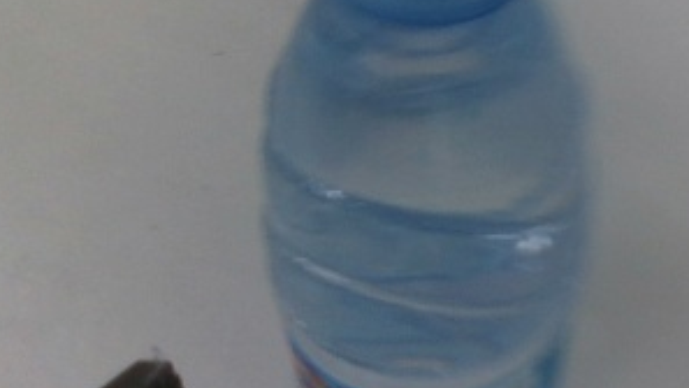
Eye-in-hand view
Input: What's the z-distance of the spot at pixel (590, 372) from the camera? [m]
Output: 0.268
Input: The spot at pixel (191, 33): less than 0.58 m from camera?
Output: yes
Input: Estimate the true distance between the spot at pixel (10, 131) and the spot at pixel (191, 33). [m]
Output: 0.063
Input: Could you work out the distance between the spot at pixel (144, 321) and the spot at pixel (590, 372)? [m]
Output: 0.117
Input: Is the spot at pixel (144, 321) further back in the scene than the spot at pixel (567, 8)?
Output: no
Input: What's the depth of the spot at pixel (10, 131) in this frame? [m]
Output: 0.320
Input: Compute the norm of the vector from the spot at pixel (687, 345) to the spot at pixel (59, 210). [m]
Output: 0.177
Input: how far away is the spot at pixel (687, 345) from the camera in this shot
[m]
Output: 0.270
